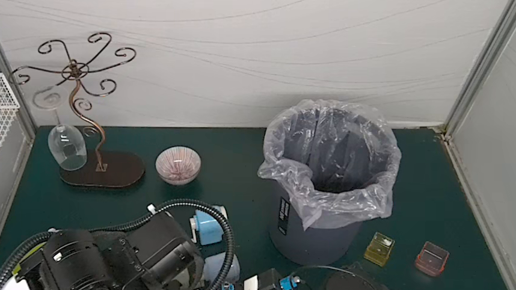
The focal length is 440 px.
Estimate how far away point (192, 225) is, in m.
0.963
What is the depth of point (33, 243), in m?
0.425
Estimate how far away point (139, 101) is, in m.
1.217
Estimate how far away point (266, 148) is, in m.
0.807
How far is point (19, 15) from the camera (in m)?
0.988
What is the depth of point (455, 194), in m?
1.124
